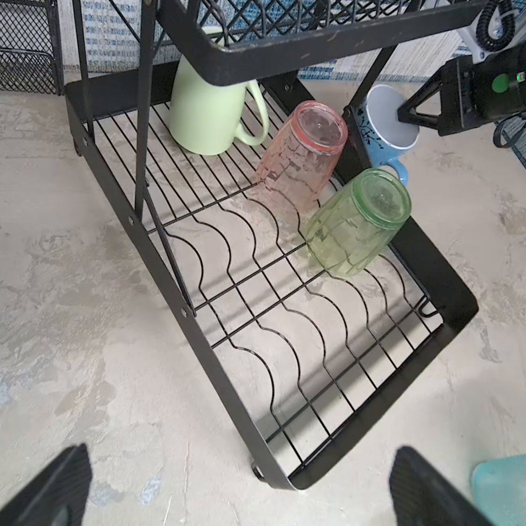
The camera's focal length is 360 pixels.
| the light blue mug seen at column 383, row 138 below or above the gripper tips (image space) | above |
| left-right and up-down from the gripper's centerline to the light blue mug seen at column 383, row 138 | right: 16.3 centimetres, up: 2.5 centimetres |
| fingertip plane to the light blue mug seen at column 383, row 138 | 36.4 centimetres |
